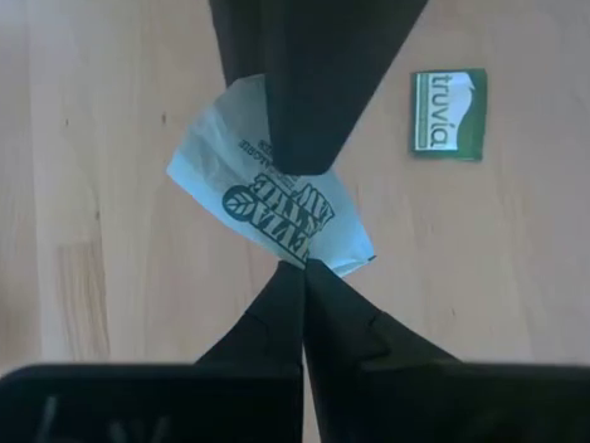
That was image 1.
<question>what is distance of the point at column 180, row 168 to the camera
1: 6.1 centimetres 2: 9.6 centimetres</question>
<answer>2</answer>
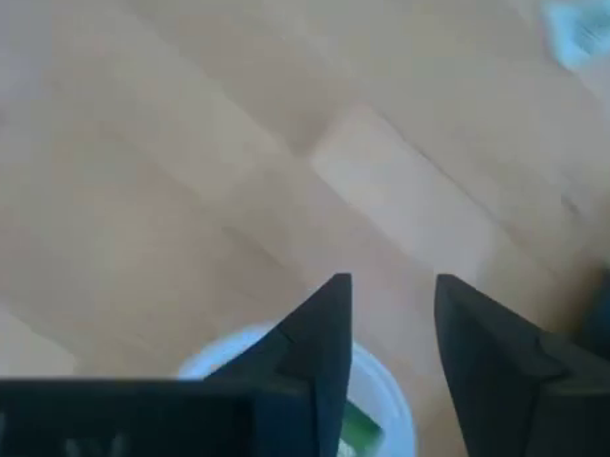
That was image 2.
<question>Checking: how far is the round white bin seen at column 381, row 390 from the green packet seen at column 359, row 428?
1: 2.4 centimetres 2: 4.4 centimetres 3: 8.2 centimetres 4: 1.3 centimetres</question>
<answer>1</answer>
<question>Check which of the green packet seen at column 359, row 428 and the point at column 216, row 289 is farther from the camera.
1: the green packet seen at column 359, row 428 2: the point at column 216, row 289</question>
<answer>2</answer>
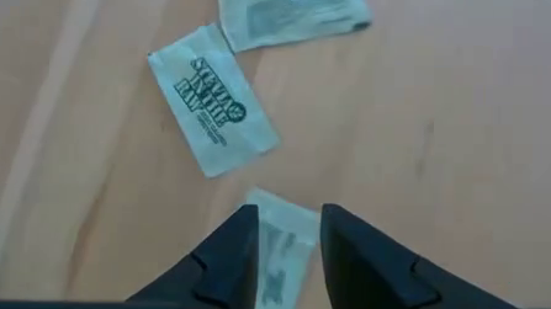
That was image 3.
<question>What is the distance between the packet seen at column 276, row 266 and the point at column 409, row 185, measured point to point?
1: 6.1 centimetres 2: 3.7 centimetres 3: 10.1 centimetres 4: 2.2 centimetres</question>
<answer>1</answer>
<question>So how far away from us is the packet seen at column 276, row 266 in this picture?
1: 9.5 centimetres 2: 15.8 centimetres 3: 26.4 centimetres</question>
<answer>2</answer>
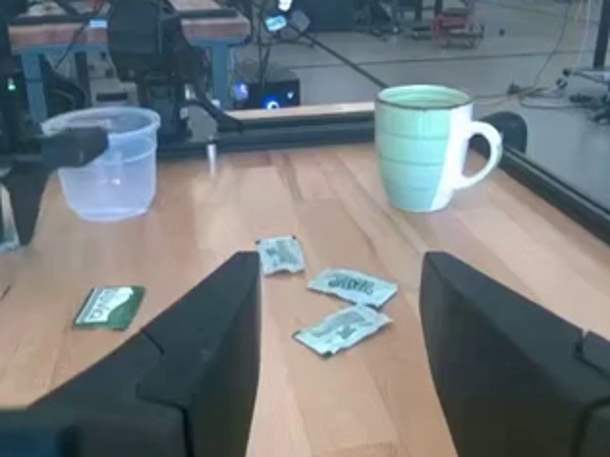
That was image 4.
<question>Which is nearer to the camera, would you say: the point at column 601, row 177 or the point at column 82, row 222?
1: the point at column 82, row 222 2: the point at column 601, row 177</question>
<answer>1</answer>
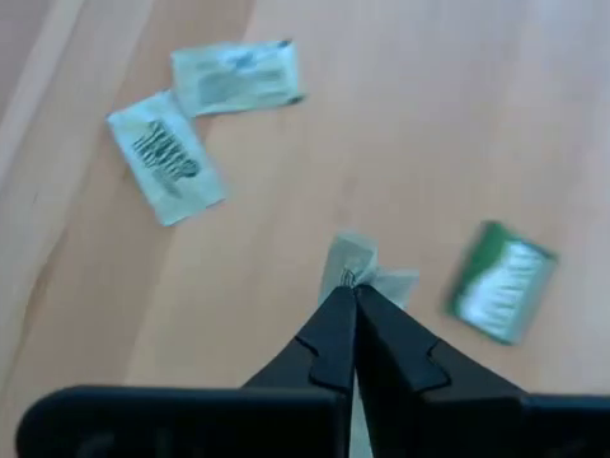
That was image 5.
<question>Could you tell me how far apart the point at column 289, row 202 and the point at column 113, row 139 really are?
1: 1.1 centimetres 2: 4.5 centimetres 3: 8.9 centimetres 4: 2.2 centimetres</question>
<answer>3</answer>
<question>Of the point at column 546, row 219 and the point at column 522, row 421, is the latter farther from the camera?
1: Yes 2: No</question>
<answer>2</answer>
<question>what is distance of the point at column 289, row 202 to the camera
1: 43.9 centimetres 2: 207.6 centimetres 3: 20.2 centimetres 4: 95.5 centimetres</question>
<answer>3</answer>
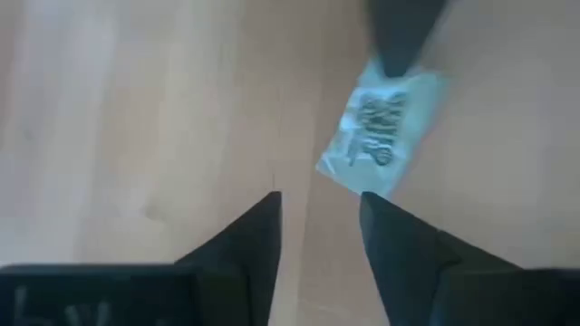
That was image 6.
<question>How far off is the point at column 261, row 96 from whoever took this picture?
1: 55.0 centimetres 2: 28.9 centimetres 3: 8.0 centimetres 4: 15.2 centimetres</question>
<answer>4</answer>
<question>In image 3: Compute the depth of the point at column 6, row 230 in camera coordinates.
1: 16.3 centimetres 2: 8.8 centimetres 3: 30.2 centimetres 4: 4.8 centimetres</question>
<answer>1</answer>
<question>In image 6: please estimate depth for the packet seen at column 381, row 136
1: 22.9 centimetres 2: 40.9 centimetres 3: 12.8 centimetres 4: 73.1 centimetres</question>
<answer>3</answer>
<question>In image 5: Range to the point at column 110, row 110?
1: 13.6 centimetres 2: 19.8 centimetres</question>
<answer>2</answer>
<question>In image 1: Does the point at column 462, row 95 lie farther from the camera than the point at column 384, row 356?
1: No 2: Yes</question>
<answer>2</answer>
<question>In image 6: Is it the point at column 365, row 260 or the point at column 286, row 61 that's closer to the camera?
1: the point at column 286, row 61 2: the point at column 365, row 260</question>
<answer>2</answer>
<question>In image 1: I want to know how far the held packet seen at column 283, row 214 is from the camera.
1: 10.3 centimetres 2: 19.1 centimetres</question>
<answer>1</answer>
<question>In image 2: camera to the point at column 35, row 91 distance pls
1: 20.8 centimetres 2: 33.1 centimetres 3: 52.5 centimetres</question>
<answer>1</answer>
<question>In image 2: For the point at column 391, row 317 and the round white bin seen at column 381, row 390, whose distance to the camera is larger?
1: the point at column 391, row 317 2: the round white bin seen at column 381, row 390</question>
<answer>1</answer>
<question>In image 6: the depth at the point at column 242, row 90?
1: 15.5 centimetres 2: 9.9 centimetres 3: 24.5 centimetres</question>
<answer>1</answer>
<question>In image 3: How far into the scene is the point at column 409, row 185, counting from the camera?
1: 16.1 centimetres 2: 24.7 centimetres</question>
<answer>1</answer>
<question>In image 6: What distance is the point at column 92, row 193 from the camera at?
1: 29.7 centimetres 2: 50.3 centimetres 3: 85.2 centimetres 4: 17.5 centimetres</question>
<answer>4</answer>
